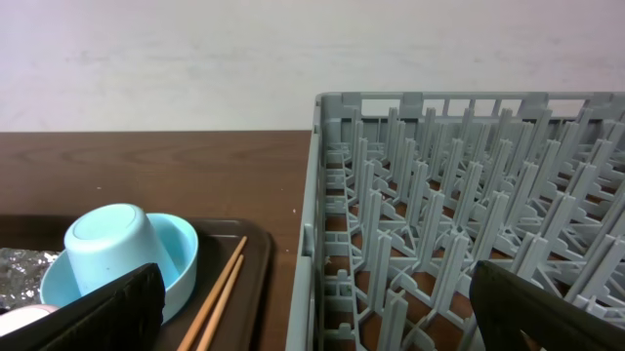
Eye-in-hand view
Prompt: I'm trying to figure out if the light-blue cup at x=112, y=244 or the grey dishwasher rack at x=469, y=214 is closer to the camera. Which?
Response: The light-blue cup is nearer the lens.

Prompt: Could you estimate how far the spot at pixel x=244, y=31 is from the camera?
Response: 0.530 m from the camera.

Prompt: In the actual world, the light-blue cup at x=112, y=244 is how far from the grey dishwasher rack at x=469, y=214?
Response: Best guess: 0.333 m.

Prompt: Give me the range from the camera to the spot at pixel x=277, y=196.
Response: Roughly 0.427 m.

Prompt: Could you tell me how far apart the spot at pixel x=374, y=62 and the spot at pixel x=370, y=66 really are?
Response: Roughly 0.009 m in a straight line.

Prompt: Tell me the distance from the camera to the spot at pixel x=370, y=66.
Response: Roughly 0.549 m.

Prompt: Verify: the spot at pixel x=297, y=291 has smaller depth from the camera than the spot at pixel x=445, y=281.
Response: Yep

